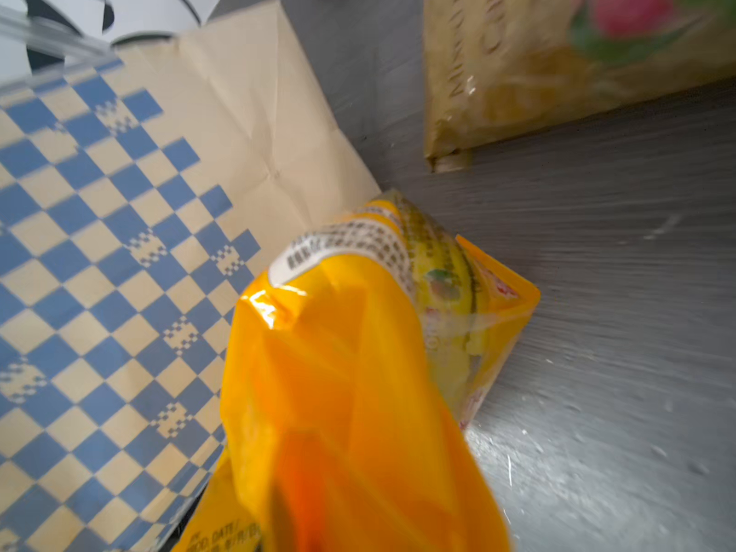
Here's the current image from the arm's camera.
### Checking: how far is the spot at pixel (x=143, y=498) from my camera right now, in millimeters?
Looks like 127 mm.

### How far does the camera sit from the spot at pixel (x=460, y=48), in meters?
About 0.138 m.

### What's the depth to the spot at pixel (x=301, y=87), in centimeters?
The camera is 18.1 cm from the spot at pixel (x=301, y=87).

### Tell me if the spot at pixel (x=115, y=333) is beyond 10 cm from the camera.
Yes

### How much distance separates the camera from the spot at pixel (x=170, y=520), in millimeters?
Looks like 132 mm.

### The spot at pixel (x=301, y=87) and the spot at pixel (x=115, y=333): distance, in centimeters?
approx 15.4 cm

